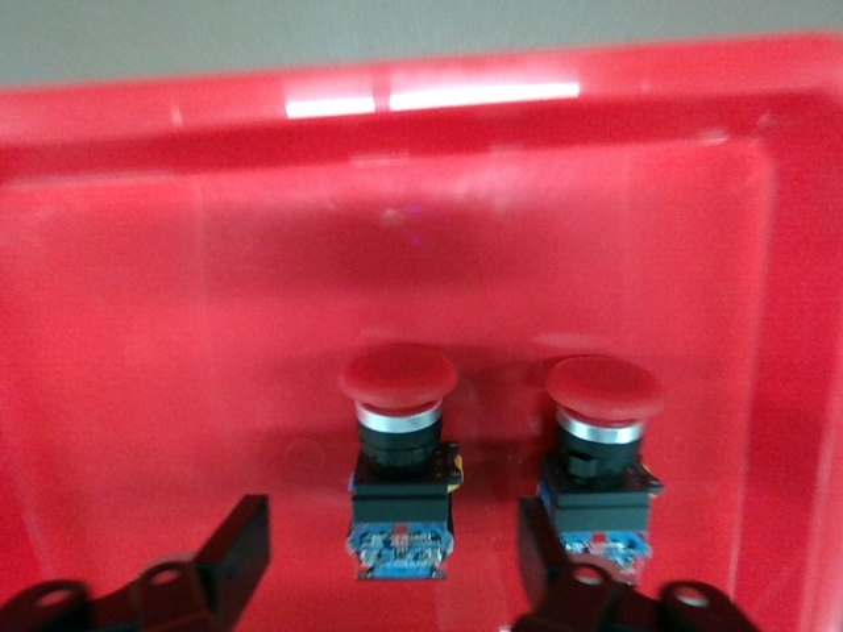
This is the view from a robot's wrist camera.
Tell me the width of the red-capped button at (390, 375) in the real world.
4.1 cm
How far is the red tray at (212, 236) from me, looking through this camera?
17.6 cm
